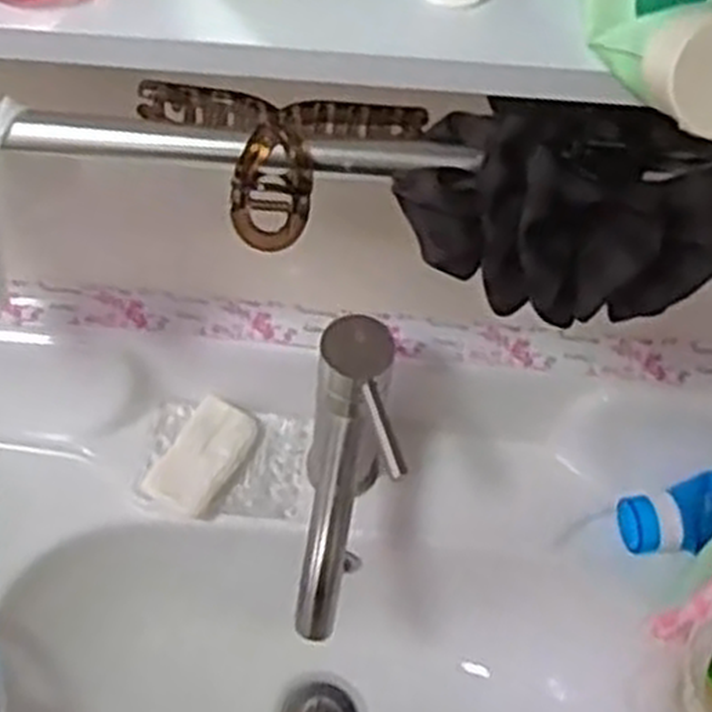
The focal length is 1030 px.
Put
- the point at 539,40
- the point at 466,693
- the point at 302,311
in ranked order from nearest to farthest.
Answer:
the point at 539,40
the point at 302,311
the point at 466,693

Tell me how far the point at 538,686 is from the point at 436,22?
0.53 meters

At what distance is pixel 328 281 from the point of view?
74.3 centimetres

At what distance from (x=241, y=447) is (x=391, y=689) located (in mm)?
228

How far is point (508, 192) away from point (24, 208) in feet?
1.25

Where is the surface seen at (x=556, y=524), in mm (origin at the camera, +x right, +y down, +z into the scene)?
(143, 121, 762)

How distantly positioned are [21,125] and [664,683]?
49.5cm

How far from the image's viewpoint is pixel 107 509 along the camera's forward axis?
0.73m

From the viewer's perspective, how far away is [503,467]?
2.507 feet

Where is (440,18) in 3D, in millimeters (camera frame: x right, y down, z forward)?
(34, -138, 415)

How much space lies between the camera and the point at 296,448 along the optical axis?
75.7cm

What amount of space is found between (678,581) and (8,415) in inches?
19.12

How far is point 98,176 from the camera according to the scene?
0.68m

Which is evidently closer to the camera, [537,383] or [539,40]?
[539,40]

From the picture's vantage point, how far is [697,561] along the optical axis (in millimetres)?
722

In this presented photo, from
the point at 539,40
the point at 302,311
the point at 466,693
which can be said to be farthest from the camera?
the point at 466,693

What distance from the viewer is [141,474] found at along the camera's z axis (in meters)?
0.73

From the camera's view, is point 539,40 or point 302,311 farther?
point 302,311

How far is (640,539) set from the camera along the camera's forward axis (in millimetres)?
739

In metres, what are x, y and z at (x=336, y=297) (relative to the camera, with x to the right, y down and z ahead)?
(-0.015, -0.043, 0.744)

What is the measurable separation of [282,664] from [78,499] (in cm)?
21.9

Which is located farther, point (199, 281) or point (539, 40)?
point (199, 281)

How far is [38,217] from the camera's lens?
67.7 centimetres
